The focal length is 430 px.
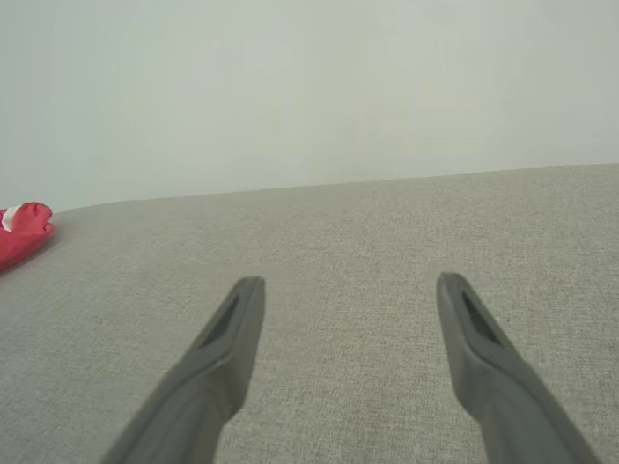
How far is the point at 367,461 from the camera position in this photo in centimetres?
16.9

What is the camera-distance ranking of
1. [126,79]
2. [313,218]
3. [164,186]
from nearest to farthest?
[313,218] → [126,79] → [164,186]

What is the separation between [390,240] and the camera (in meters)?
0.32

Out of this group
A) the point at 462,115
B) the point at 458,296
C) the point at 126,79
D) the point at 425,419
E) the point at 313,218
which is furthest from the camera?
the point at 126,79

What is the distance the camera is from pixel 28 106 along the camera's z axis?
0.82 meters

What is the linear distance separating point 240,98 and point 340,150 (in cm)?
16.3

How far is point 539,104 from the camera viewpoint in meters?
0.51

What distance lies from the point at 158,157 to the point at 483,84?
522 millimetres

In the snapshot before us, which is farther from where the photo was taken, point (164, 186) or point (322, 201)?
point (164, 186)

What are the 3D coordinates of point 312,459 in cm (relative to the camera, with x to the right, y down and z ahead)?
(0.1, 9.8, 17.7)

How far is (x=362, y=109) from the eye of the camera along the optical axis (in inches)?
23.69

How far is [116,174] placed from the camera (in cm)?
81.6

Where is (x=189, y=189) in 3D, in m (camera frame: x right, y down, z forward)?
(-0.198, -0.069, 0.771)

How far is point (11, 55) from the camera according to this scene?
0.79 m

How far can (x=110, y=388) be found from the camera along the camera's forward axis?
9.95 inches

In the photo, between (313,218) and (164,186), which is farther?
(164,186)

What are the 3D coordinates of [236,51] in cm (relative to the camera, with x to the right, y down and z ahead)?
(-9.7, -24.6, 63.6)

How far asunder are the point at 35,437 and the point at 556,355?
27.5cm

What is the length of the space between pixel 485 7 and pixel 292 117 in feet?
0.94

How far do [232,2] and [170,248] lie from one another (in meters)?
0.38

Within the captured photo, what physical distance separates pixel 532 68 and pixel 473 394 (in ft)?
1.75

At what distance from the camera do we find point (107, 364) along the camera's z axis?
0.27 meters

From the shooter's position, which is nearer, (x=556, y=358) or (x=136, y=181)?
(x=556, y=358)
